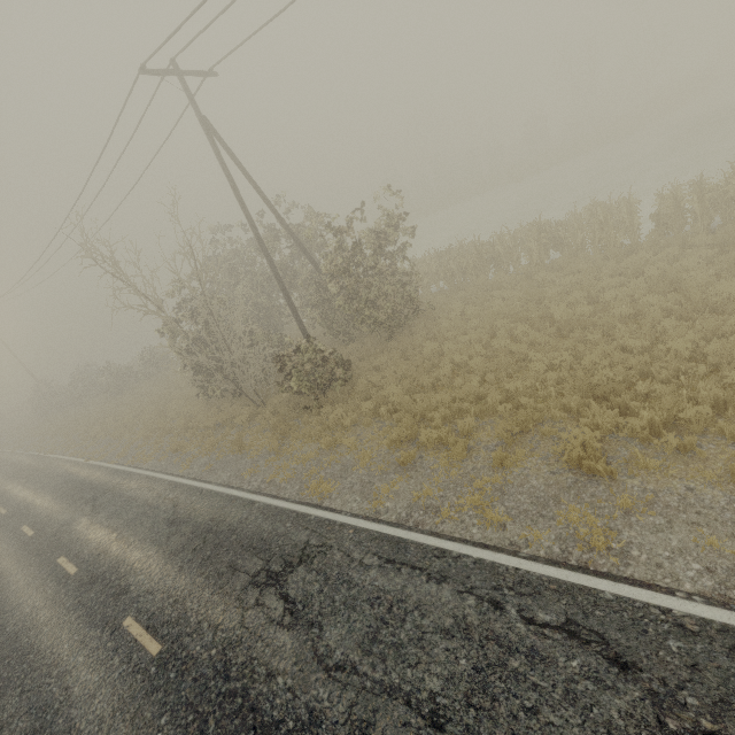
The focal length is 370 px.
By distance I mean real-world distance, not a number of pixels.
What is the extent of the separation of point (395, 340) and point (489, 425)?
811 cm

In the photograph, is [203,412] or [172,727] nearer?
[172,727]

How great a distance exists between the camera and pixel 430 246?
106 feet

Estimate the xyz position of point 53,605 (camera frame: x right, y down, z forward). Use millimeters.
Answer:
(-8427, 6393, 9859)

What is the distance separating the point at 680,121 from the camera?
102 feet

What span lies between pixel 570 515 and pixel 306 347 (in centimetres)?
972

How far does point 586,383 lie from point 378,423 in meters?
5.63

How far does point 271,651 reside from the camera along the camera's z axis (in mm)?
6160

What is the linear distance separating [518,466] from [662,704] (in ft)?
13.0

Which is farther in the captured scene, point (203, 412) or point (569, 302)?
point (203, 412)

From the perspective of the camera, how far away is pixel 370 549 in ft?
23.5

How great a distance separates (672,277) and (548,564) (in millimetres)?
9854

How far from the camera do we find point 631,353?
30.1ft

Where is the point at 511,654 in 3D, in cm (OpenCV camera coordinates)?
(188, 373, 479)

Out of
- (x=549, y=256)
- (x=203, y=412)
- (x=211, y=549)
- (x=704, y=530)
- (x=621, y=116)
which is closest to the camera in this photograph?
(x=704, y=530)

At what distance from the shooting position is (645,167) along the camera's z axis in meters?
23.7

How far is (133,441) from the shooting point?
1958 centimetres

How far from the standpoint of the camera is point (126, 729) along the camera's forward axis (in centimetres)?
608

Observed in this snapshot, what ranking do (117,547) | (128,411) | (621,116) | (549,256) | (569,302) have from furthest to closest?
(621,116), (128,411), (549,256), (569,302), (117,547)

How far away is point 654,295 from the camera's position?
10.5m

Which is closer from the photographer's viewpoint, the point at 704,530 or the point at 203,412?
the point at 704,530

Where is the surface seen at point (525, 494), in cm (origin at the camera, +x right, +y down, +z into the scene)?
(299, 241, 696)
